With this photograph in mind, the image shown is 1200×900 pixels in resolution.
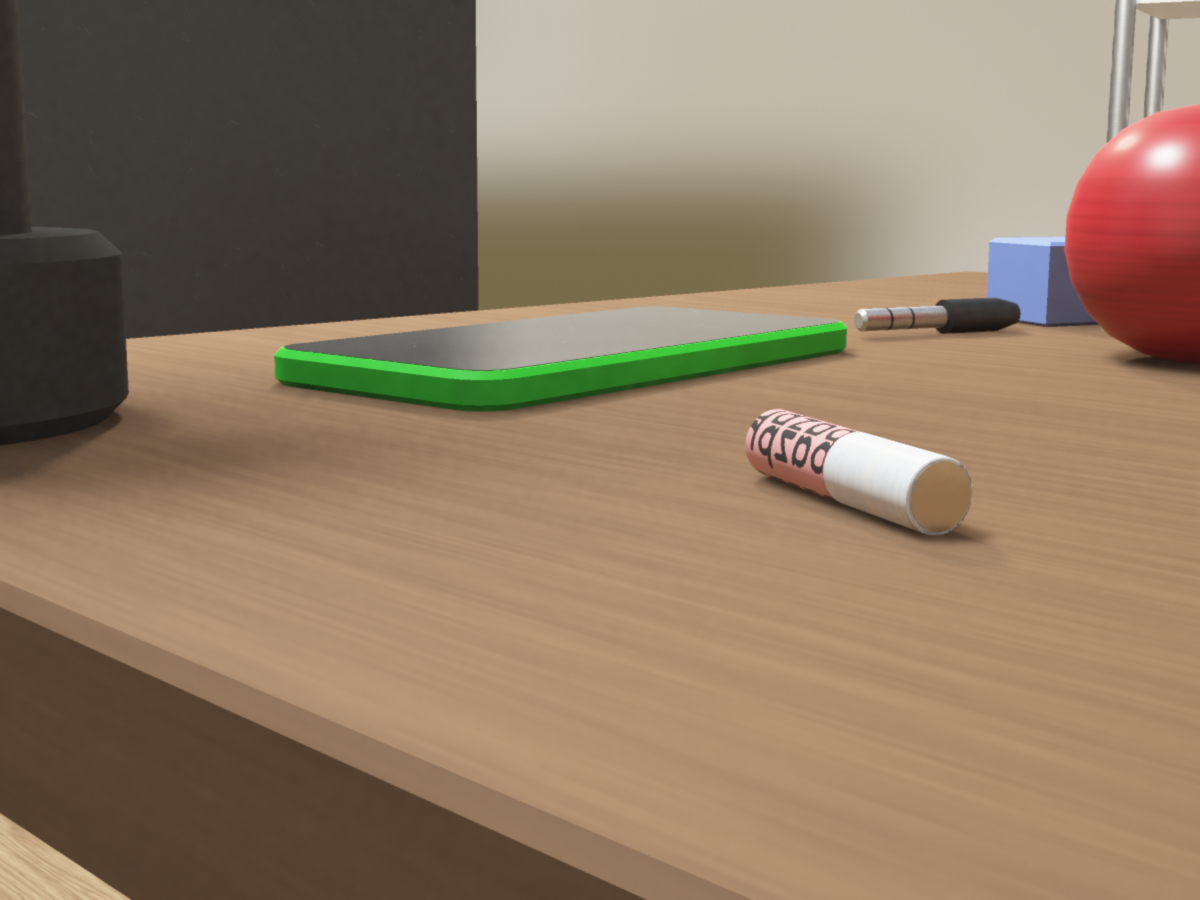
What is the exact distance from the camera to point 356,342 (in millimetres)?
348

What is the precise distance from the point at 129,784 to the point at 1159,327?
284 millimetres

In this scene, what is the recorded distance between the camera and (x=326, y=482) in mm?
234

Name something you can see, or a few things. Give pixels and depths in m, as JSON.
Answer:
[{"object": "plug", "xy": [943, 316], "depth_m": 0.447}]

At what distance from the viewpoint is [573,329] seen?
37.9 cm

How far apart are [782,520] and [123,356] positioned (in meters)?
0.142

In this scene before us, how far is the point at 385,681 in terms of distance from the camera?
0.472 ft

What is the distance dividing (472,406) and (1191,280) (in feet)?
0.566

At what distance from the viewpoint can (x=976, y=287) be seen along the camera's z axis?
63.2cm

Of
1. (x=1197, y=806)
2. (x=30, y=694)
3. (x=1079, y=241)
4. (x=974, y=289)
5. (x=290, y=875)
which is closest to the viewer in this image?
(x=1197, y=806)

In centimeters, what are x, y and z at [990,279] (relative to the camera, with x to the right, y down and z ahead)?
(12.5, -5.5, 49.4)

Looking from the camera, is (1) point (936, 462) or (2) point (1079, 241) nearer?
(1) point (936, 462)

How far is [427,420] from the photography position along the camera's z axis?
29.2cm

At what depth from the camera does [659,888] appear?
0.106 meters

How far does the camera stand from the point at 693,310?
0.431m

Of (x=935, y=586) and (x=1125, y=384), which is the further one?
(x=1125, y=384)

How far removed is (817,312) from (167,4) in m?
4.109

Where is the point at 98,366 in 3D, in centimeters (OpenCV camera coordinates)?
(-9.0, -1.5, 27.7)
